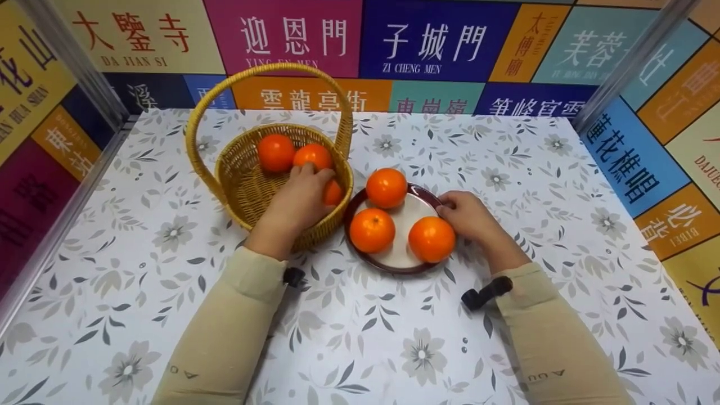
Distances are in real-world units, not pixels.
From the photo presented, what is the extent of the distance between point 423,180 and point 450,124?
0.216 m

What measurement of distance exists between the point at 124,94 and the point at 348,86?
0.554m

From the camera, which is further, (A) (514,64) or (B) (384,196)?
(A) (514,64)

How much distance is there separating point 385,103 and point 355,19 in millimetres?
208

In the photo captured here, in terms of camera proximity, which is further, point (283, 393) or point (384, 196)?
point (384, 196)

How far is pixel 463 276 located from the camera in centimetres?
52.5

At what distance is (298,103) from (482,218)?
52.5 centimetres

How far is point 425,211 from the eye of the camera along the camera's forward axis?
0.586 meters

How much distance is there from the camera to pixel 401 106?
0.766 m

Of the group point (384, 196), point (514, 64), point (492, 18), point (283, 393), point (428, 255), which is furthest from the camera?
point (514, 64)

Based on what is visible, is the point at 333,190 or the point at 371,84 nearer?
the point at 333,190

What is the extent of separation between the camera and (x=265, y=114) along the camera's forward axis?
756 mm

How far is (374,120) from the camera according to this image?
75.8cm

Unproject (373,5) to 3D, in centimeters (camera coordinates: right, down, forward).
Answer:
(3.9, -39.4, 57.8)

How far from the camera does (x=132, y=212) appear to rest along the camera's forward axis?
0.576 m

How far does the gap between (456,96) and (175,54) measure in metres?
0.668

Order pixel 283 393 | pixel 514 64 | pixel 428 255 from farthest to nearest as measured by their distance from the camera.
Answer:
pixel 514 64 > pixel 428 255 > pixel 283 393

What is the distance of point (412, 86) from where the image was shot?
0.734 meters

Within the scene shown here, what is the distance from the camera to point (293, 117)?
0.754m

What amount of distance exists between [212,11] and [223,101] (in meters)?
0.207

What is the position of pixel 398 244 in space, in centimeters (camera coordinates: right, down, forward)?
(8.2, 6.7, 53.8)

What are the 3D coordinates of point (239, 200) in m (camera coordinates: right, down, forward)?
(-0.226, -0.014, 0.588)

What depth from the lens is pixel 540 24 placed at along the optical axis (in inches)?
24.19
